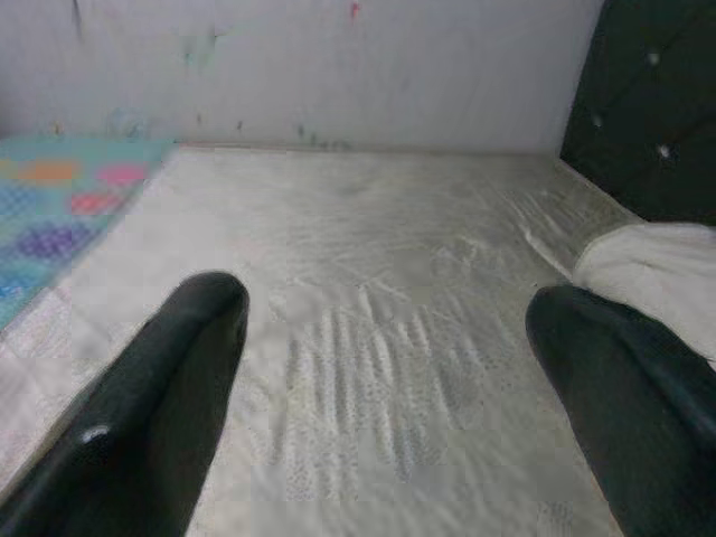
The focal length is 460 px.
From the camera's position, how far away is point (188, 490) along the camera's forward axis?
0.075 m

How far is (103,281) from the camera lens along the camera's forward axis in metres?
0.787

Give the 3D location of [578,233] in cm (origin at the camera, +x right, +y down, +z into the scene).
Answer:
(50.8, -7.8, 105.8)

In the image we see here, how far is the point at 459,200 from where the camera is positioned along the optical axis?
3.833 ft

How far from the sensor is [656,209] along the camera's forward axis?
1085mm

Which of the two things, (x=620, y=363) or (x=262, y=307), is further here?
(x=262, y=307)

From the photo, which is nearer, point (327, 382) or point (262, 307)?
point (327, 382)

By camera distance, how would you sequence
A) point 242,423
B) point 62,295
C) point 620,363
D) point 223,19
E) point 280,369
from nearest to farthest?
point 620,363, point 242,423, point 280,369, point 62,295, point 223,19

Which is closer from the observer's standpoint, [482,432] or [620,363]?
[620,363]

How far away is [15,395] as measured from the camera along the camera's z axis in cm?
57.3

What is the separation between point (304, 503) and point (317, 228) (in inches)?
24.36

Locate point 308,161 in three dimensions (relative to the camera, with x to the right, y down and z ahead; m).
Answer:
(-0.158, -0.311, 1.344)

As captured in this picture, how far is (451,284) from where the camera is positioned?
841mm

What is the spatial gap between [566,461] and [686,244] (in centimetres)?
43.4

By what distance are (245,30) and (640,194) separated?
114.1 centimetres

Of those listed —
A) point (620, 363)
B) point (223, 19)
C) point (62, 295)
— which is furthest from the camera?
point (223, 19)

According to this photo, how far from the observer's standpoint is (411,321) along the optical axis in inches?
29.08

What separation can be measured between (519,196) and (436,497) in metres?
0.913

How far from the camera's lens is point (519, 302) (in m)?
0.808

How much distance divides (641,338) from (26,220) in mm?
1142

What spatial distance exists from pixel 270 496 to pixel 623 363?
48.5 cm

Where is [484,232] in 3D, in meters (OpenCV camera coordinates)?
(0.279, -0.078, 1.027)

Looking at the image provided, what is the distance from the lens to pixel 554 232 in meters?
1.050
